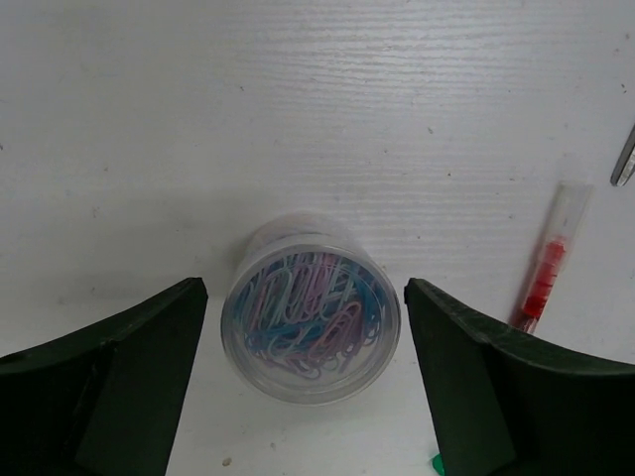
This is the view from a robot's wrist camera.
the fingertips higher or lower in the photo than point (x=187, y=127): lower
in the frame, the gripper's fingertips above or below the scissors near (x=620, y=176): below
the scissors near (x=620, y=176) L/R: right
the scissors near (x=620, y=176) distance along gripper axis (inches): 2.2
